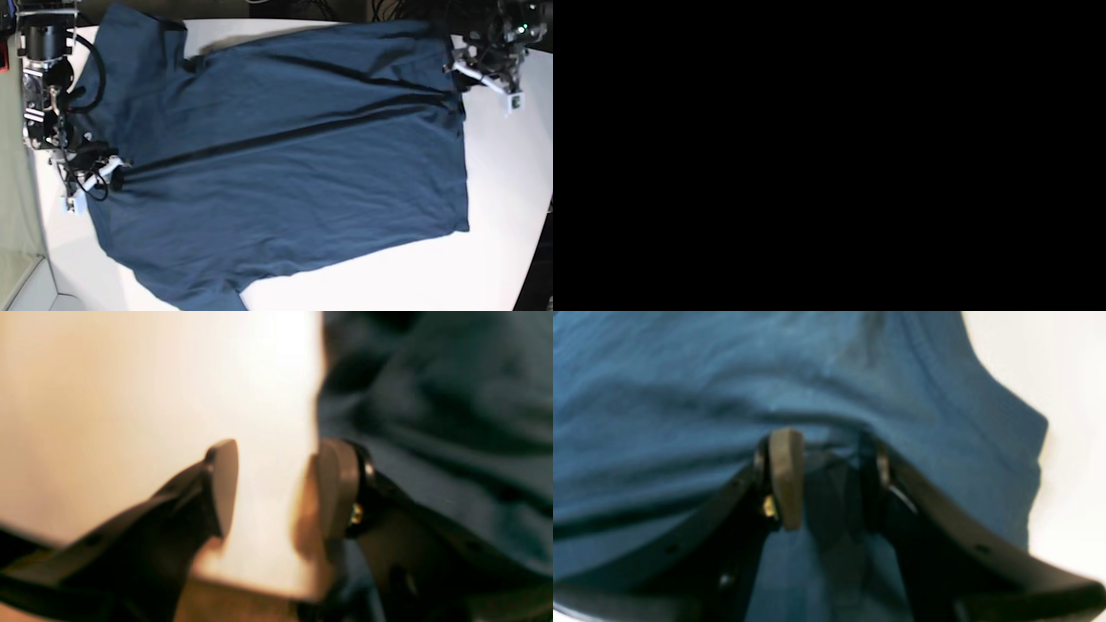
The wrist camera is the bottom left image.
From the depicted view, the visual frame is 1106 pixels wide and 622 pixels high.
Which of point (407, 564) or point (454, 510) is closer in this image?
point (407, 564)

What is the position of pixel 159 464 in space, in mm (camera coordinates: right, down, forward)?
(-61, -2, 117)

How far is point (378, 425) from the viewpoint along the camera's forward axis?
12.5cm

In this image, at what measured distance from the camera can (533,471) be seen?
0.126 metres

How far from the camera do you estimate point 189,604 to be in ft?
0.400

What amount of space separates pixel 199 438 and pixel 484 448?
0.151m

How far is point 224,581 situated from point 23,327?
0.515 feet

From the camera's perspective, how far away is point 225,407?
11.7cm

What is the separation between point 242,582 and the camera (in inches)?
4.84

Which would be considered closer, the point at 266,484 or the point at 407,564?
the point at 407,564

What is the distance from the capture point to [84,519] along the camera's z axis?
11.7 centimetres

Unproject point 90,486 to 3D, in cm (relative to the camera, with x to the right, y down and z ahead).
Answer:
(-9.5, 0.9, 11.6)

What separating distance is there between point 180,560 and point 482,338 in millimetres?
179

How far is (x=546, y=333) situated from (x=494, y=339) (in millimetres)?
31

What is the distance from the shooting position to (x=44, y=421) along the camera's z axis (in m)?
0.113

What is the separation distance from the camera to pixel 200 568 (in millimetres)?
121

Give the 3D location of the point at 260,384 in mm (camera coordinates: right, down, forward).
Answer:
(-11, -42, 118)

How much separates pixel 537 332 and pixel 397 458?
0.335ft

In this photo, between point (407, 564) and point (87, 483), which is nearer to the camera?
point (407, 564)

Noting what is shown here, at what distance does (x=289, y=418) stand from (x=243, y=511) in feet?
0.176

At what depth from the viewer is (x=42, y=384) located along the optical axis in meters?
0.111
